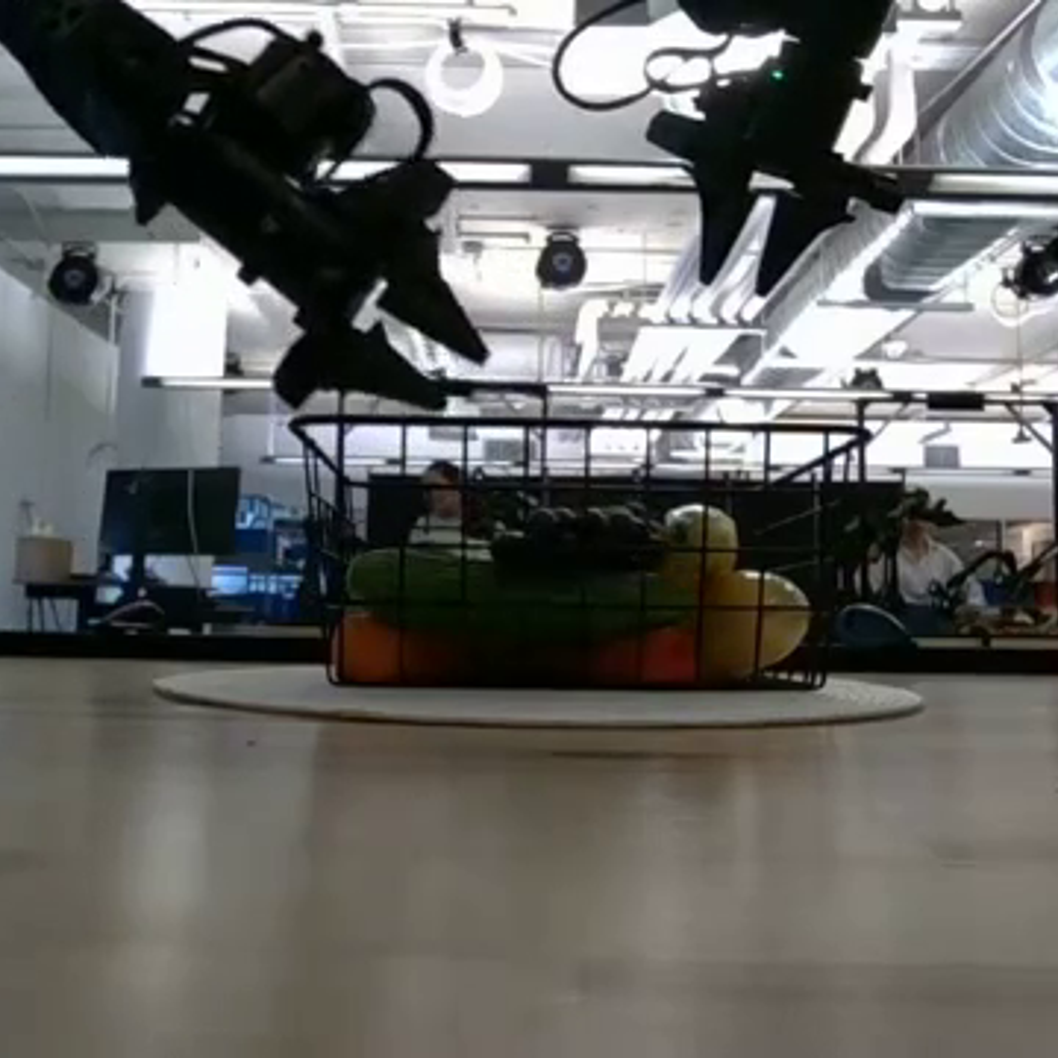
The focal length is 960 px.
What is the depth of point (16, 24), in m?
0.502
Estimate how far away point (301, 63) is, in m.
0.578
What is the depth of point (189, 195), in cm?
54.7
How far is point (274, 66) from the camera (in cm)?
58.1
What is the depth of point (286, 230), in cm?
54.9
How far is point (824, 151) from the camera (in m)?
0.607
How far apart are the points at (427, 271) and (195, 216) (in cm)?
13.8
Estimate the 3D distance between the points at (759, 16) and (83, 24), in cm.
40.4
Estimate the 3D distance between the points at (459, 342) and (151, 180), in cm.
19.3
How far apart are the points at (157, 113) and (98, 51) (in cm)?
3.9
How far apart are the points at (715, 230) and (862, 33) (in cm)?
13.8
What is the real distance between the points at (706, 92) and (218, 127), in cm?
32.1
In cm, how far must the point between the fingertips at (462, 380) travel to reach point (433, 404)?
2.7
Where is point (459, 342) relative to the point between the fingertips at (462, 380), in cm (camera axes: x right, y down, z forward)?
0.0, -1.7, -3.3
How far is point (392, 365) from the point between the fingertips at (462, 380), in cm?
5.0
